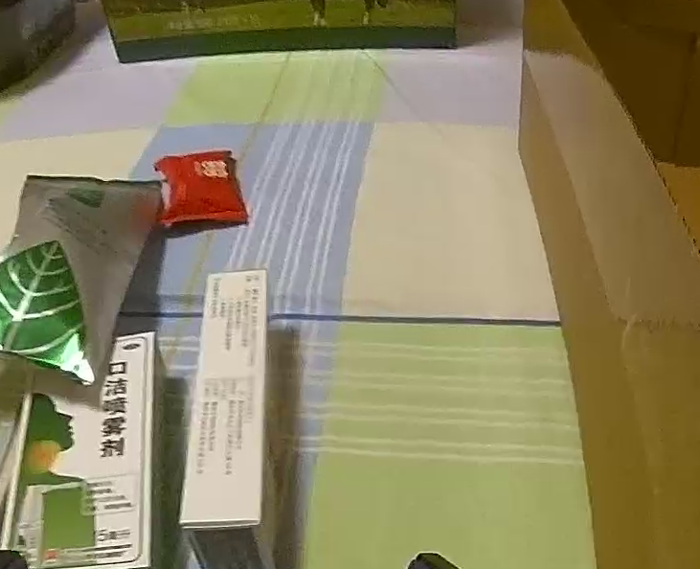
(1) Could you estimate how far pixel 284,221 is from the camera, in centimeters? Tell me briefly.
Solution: The z-distance from the camera to pixel 284,221 is 38.7 centimeters.
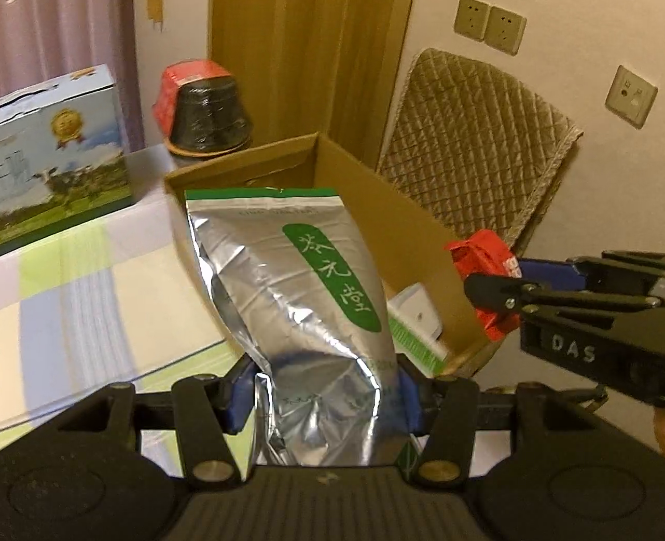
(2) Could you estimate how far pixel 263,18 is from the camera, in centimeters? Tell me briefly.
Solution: The z-distance from the camera to pixel 263,18 is 60.9 centimeters.
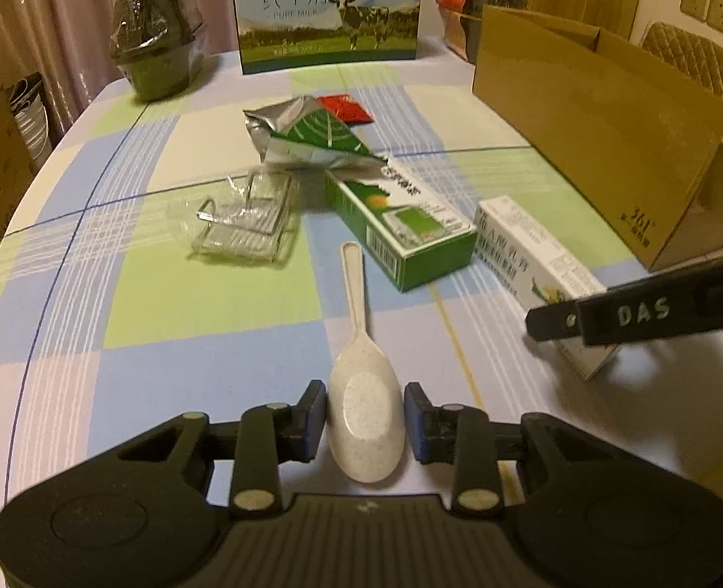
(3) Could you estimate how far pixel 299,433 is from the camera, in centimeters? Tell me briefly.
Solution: The z-distance from the camera to pixel 299,433 is 10.4 centimeters.
